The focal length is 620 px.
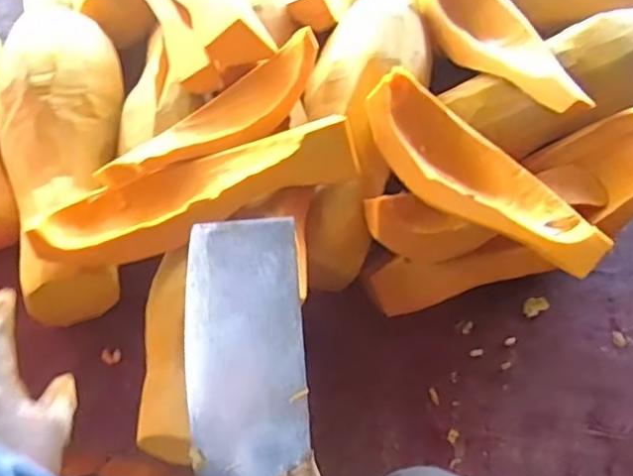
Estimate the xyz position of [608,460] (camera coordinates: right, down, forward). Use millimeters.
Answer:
(266, 205, 593)

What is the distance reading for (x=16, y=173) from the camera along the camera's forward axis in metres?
0.64

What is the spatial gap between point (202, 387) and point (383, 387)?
9.44 inches

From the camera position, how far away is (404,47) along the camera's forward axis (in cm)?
69.4

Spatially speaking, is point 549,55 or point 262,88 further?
point 549,55

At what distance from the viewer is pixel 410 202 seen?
61.0 centimetres

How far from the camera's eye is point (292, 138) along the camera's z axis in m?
0.59

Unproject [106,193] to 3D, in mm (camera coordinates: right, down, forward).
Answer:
(-205, -43, 585)

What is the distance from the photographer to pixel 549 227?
59.4cm

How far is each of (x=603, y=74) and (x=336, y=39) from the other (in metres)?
0.29

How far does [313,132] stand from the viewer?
589mm

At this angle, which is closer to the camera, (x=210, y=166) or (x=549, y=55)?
(x=210, y=166)

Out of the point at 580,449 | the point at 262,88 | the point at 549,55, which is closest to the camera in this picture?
the point at 580,449

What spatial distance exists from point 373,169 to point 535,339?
242 mm

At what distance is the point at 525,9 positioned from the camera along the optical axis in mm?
775

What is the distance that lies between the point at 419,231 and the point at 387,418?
0.18m

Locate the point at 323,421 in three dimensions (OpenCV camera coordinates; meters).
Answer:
(0.006, 0.180, 0.602)

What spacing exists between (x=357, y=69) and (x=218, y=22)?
0.16 m

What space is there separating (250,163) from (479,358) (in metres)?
0.30

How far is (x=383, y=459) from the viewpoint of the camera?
58.2 centimetres

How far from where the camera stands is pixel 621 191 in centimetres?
71.0

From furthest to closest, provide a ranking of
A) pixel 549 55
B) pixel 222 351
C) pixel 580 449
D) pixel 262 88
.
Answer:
pixel 549 55, pixel 262 88, pixel 580 449, pixel 222 351

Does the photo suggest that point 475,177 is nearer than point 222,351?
No
